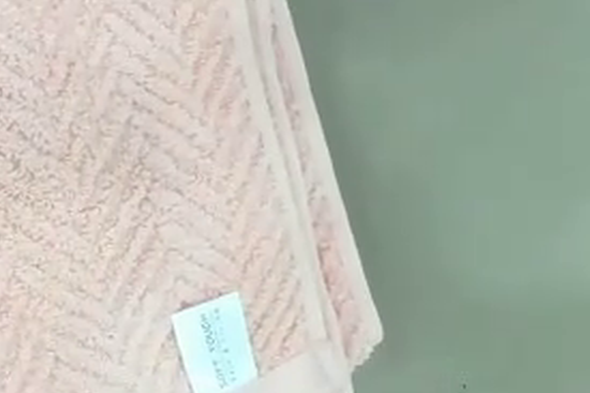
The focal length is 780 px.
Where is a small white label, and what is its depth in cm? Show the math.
Position in the image: (217, 346)
Opposite edges: (181, 359), (249, 340)
Size in the image = sqrt((249 - 181)**2 + (359 - 340)**2) = 71 px
Actual size ~ 2.6 cm
Depth = focal length * actual size / size in the image = 780 * 2.6 / 71 = 28.6 cm
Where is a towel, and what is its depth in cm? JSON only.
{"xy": [16, 104], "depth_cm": 24.0}
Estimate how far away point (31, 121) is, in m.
0.24
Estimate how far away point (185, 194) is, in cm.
26.6
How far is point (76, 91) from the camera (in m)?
0.25
